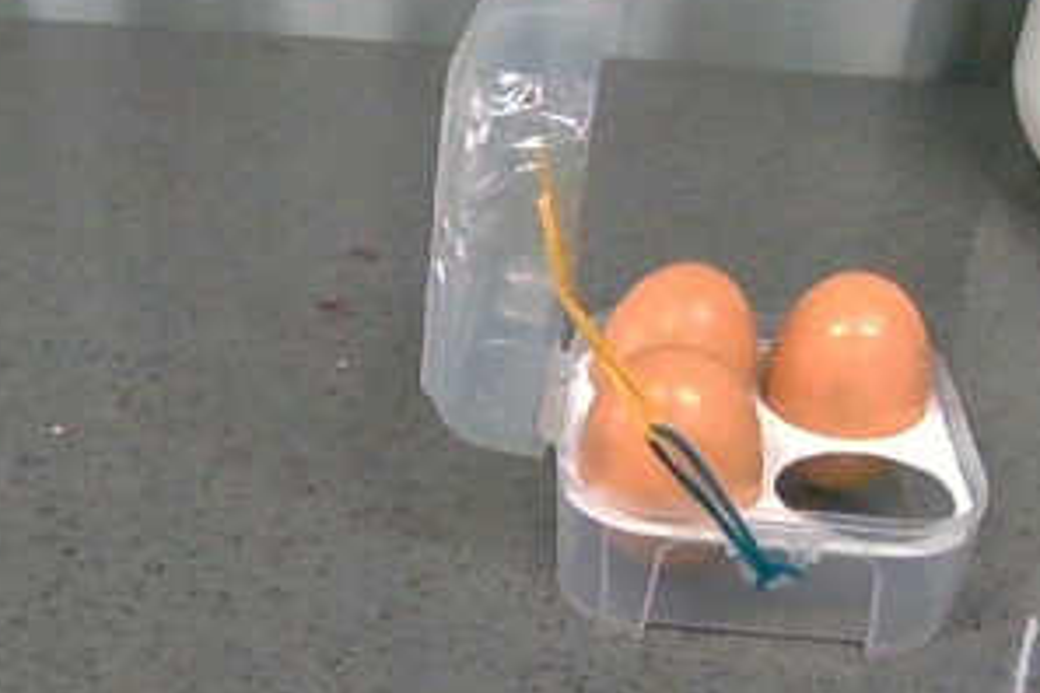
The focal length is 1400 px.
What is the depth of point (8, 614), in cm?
33.0
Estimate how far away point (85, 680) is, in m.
0.312
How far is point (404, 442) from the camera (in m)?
0.403
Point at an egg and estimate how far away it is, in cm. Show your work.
Location: (684, 302)
Edges: (619, 300), (753, 329)
Apparent size = √((753 − 619)² + (329 − 300)²) = 137 px
True size ≈ 3.5 cm
Distance = focal length × true size / apparent size = 1400 × 3.5 / 137 = 35.8 cm
